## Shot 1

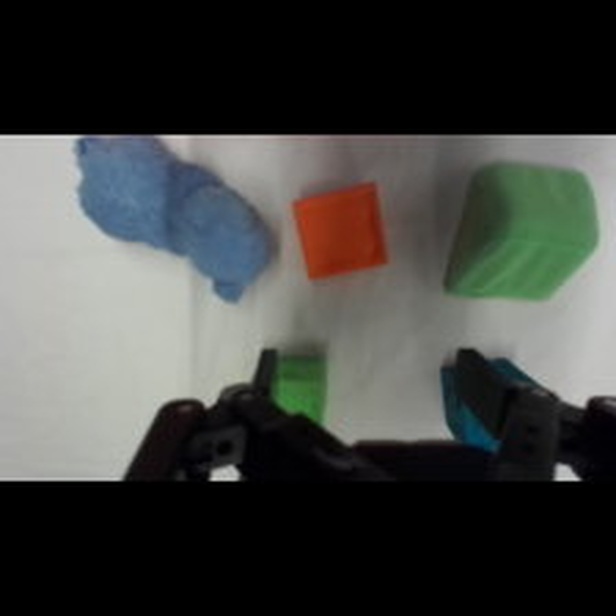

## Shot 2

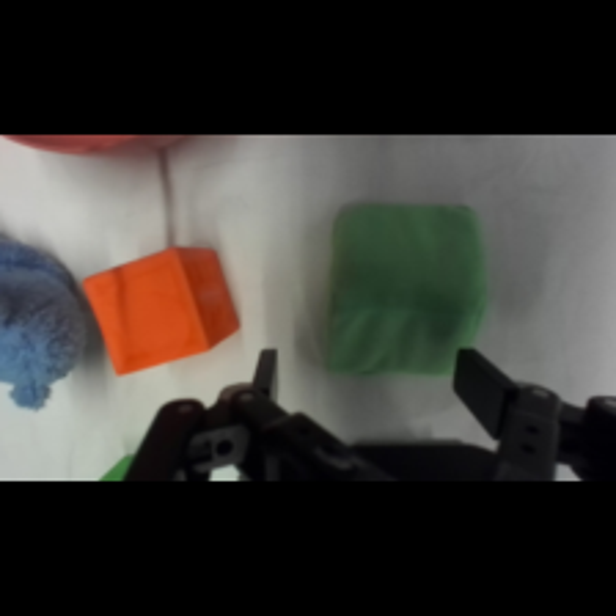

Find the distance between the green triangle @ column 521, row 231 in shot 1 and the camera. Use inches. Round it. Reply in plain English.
Roughly 9 inches from the viewpoint.
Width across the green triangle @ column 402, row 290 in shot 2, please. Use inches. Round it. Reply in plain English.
Roughly 3 inches.
